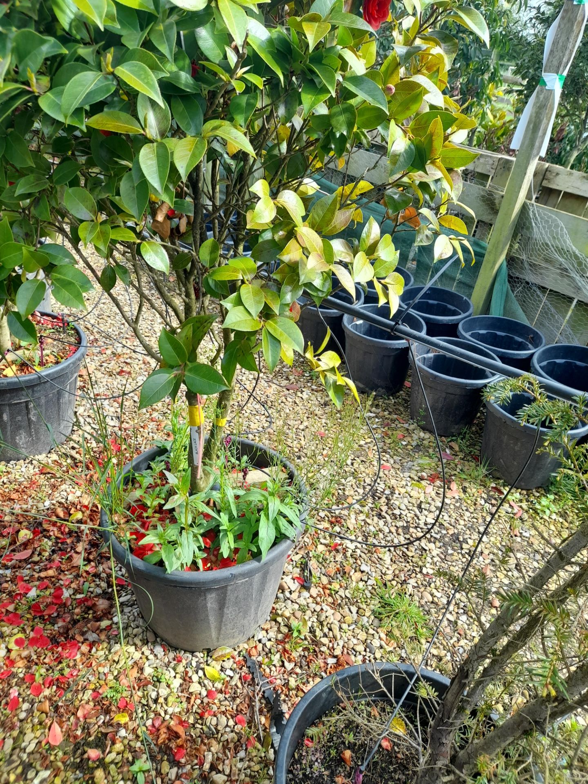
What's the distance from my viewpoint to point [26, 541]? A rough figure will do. Approximately 1.9 metres.
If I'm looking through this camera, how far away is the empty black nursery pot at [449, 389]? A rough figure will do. Approximately 2.6 metres.
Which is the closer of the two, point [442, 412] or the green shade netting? Point [442, 412].
